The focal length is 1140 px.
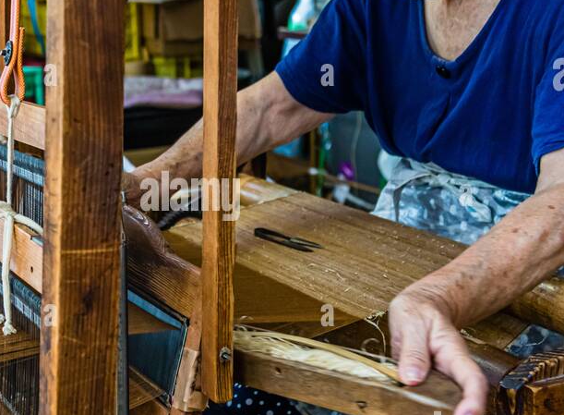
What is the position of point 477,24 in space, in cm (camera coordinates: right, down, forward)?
(32, -30, 188)

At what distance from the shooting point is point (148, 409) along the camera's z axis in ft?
4.52

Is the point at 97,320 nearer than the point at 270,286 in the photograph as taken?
Yes

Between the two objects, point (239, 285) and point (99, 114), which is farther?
point (239, 285)

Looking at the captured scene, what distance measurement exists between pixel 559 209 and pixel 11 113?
715mm

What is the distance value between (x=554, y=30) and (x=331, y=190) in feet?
14.0

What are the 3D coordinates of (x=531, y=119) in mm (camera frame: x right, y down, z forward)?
(391, -138, 1836)

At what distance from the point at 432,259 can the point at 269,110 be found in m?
0.63

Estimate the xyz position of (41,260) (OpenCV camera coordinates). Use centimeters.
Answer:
(-26, 6, 121)

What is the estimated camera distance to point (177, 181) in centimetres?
200

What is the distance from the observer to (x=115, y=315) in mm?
1139

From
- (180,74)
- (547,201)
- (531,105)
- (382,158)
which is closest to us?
(547,201)

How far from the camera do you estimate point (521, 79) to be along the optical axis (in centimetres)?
182

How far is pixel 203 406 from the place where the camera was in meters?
1.30

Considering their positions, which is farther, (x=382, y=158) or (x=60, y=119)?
(x=382, y=158)

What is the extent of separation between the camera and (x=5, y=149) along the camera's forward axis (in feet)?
4.89

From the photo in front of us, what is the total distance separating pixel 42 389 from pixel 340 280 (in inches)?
23.1

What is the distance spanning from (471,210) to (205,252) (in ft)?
2.82

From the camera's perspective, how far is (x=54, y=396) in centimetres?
112

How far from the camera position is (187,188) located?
2.04 metres

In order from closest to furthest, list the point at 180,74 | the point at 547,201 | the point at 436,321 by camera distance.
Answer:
the point at 436,321 < the point at 547,201 < the point at 180,74

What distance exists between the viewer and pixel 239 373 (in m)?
1.31

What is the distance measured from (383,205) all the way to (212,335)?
1026mm
